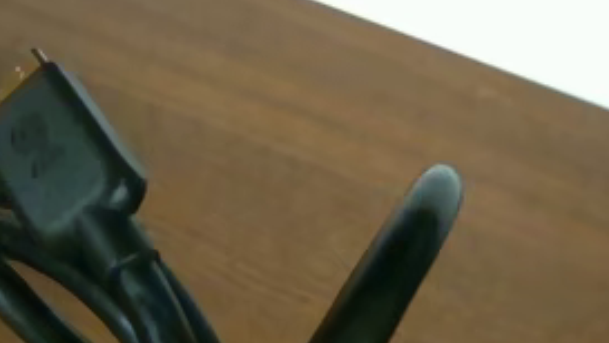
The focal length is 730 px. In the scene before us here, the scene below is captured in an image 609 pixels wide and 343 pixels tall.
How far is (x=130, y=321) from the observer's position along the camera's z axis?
3.69 inches

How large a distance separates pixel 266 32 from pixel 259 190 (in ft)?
0.452

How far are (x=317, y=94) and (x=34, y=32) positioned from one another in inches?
7.69

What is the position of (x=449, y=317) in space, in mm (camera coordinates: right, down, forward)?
(82, 85, 427)

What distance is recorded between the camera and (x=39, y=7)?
0.488m

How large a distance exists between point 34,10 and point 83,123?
1.398ft

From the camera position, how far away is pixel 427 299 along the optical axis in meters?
0.430

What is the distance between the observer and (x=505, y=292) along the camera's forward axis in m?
0.447

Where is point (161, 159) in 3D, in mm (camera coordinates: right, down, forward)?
(-89, -7, 441)

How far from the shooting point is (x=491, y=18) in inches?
20.98

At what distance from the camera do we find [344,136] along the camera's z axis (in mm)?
488

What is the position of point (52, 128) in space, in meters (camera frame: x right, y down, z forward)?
(-0.036, -0.006, 0.102)

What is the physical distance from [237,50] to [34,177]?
0.418 meters

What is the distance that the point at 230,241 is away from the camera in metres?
0.419

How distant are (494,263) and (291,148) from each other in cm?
14.4

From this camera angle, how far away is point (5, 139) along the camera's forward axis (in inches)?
4.02

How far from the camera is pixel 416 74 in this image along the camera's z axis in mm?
539

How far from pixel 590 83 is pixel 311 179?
9.11 inches
